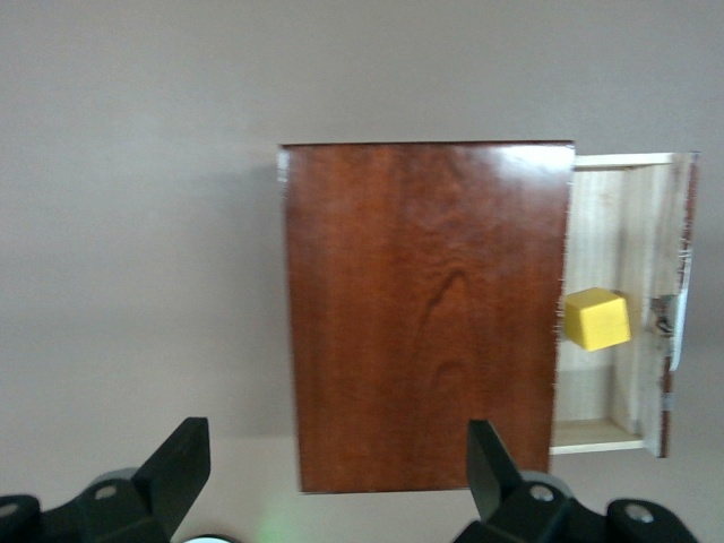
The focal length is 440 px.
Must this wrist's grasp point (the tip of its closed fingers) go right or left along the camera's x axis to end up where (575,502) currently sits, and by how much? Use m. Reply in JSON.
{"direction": "right", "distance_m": 0.063}

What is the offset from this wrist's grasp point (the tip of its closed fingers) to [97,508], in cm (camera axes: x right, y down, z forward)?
(-5.3, -0.7, -6.2)

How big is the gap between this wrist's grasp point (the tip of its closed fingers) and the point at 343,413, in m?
0.274

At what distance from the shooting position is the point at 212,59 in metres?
0.559

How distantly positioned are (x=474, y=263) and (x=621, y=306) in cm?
18.3

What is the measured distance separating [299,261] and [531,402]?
0.861 ft

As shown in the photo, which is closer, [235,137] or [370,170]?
[370,170]

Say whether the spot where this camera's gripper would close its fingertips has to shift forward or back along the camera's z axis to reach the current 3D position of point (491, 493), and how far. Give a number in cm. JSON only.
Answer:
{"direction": "back", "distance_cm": 4.3}

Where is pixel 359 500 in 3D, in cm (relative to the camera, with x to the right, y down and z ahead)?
(-1.0, 35.2, 68.5)

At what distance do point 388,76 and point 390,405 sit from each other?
40.9cm

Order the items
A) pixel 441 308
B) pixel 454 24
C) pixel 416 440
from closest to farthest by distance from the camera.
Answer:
pixel 441 308
pixel 416 440
pixel 454 24

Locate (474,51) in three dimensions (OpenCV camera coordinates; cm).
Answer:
(14.0, -29.0, 56.1)

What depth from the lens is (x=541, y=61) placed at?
1.855 ft

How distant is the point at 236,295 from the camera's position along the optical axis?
62.0cm

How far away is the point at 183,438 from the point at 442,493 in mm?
647

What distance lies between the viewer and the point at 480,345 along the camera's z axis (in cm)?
41.6

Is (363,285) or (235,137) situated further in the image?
(235,137)

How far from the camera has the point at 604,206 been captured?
1.589 ft

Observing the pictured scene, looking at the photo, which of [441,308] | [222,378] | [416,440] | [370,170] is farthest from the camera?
[222,378]

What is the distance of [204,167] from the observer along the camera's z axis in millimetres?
586

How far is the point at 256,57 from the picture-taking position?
22.03 inches

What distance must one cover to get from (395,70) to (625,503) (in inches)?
22.18

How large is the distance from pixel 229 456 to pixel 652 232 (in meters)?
0.638

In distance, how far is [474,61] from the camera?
1.849ft

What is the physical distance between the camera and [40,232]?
60.0 centimetres

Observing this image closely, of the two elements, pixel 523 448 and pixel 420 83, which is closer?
pixel 523 448

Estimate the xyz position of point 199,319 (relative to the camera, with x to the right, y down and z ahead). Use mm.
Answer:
(-237, 62, 626)
